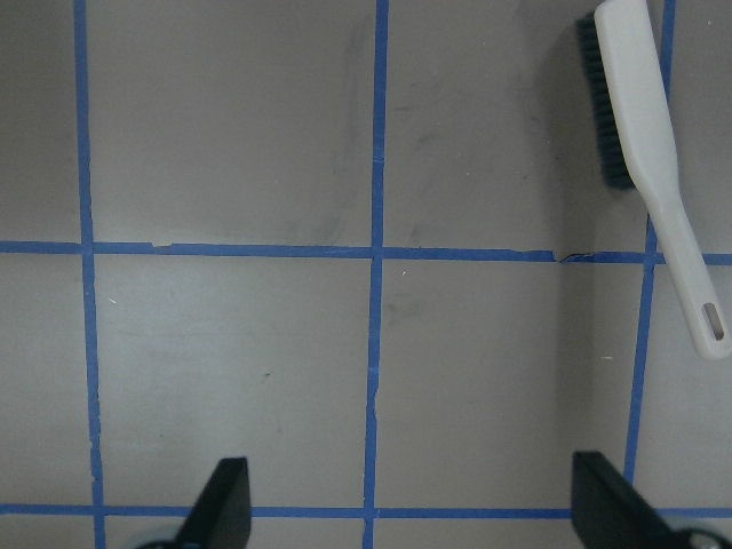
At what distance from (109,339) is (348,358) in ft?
0.68

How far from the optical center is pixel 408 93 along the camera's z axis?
43.6cm

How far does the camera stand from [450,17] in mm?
429

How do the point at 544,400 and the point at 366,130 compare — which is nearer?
the point at 366,130

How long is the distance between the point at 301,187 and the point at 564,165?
0.22 metres

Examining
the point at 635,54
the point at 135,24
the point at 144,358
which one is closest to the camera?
the point at 635,54

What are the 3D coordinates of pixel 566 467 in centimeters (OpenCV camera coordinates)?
(17.7, 17.9, 48.3)

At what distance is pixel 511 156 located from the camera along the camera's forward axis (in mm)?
445

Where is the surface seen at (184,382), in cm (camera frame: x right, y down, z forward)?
(-16.5, 9.8, 46.2)

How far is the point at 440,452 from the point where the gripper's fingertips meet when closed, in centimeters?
33.8

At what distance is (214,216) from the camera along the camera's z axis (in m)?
0.44

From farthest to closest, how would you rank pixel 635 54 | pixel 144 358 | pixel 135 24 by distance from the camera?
pixel 144 358 > pixel 135 24 > pixel 635 54

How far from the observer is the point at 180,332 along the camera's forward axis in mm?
456

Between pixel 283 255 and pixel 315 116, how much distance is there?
11.9 centimetres

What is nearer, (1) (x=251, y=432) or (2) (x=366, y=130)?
(2) (x=366, y=130)

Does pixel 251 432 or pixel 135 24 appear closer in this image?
pixel 135 24

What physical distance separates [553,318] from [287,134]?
0.910 ft

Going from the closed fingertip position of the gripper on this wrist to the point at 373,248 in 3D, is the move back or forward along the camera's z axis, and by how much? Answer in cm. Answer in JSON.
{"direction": "forward", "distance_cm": 29.2}

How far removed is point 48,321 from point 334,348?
24.6cm

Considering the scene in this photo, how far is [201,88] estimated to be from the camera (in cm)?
43.0

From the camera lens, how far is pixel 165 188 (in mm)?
440

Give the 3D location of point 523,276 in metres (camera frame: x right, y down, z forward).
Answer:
(0.130, 0.004, 0.458)

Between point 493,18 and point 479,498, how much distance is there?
41.7 centimetres

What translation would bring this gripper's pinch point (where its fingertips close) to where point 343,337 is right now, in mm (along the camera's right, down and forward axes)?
(-36, -2, 302)

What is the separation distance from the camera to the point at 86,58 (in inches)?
16.68

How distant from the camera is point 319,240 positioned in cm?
45.0

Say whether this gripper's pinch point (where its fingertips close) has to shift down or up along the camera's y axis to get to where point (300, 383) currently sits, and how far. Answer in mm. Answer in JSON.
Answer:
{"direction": "down", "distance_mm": 39}
